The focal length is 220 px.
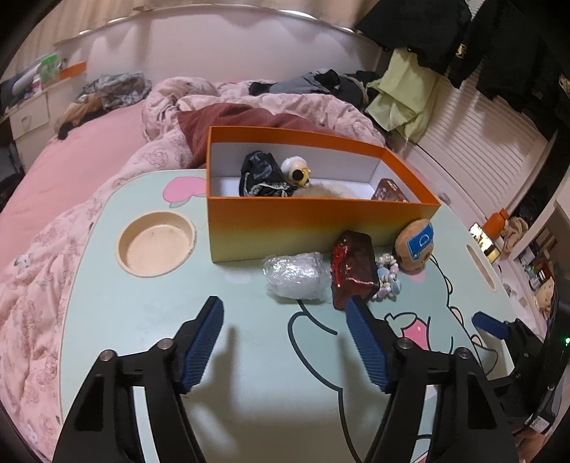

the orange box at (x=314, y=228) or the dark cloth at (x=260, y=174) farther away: dark cloth
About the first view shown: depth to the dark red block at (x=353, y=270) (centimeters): 14.7
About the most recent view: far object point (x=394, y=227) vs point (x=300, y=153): point (x=300, y=153)
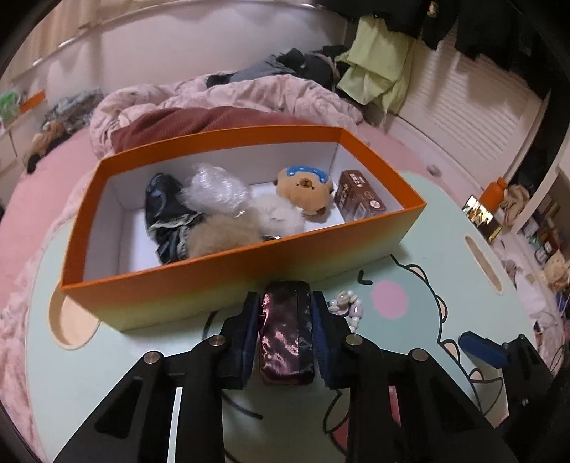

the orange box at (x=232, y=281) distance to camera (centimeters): 11.0
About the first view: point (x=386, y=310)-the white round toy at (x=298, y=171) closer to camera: point (x=386, y=310)
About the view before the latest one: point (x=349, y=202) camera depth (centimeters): 15.1
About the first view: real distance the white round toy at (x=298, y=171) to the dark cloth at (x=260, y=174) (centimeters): 4.8
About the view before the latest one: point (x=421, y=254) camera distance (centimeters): 18.9
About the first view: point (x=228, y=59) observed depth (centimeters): 86.8
